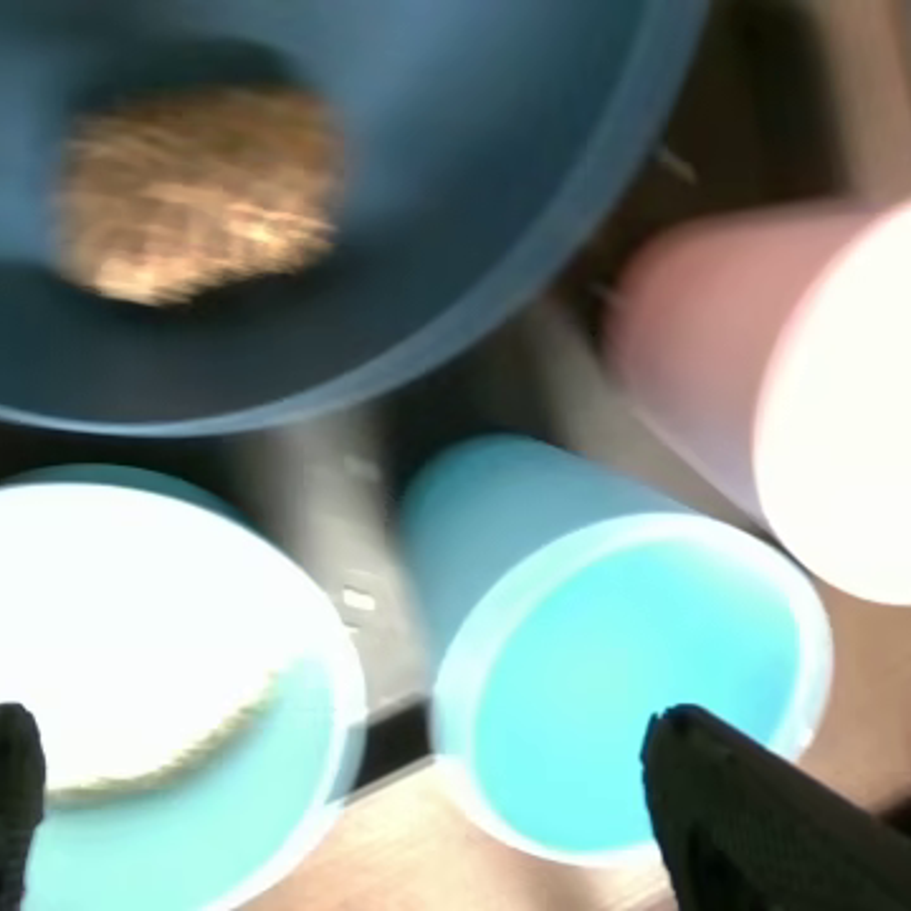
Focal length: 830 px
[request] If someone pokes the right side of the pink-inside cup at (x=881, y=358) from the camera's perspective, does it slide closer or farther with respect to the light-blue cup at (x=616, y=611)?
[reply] closer
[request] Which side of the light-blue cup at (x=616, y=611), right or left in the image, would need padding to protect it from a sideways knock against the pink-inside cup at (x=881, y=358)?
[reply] right
